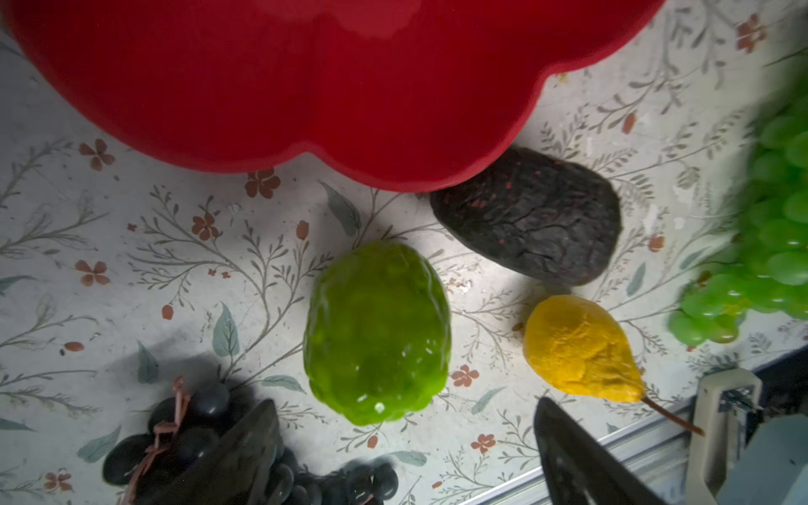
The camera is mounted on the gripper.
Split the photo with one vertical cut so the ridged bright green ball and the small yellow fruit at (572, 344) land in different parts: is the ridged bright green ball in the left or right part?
left
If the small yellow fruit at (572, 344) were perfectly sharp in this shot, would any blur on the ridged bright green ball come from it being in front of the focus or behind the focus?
in front of the focus
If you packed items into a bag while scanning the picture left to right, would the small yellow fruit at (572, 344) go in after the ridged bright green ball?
yes
